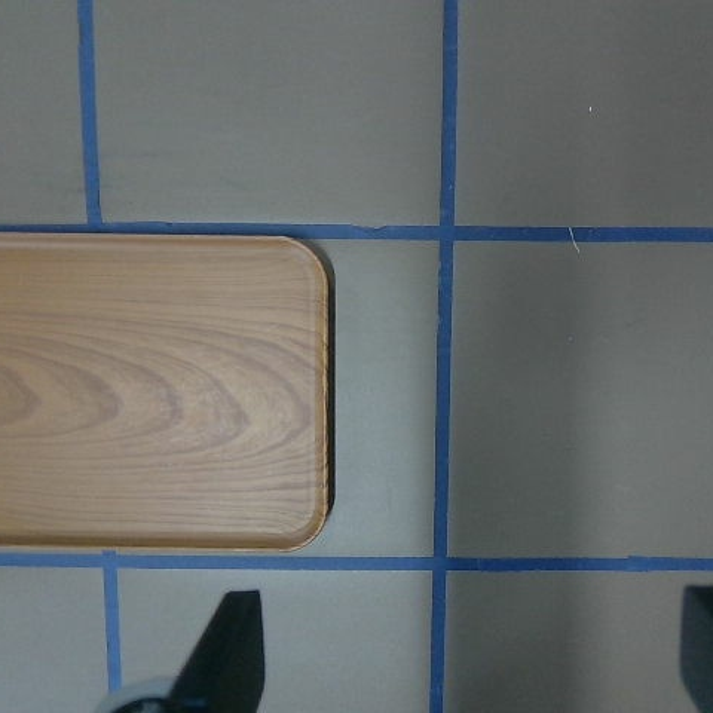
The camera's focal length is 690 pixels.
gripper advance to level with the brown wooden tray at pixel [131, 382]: 32.9 cm
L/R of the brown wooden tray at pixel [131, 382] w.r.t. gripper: left
